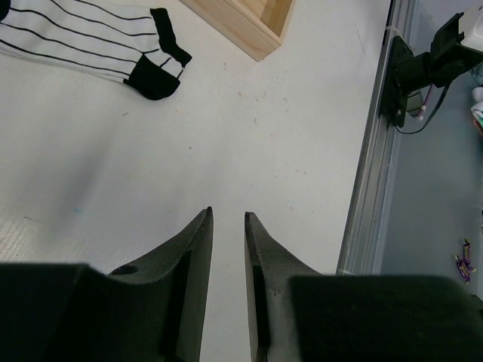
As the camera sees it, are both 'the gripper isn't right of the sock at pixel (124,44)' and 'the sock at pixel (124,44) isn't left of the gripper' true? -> No.
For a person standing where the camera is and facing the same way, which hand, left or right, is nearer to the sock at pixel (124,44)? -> Left.
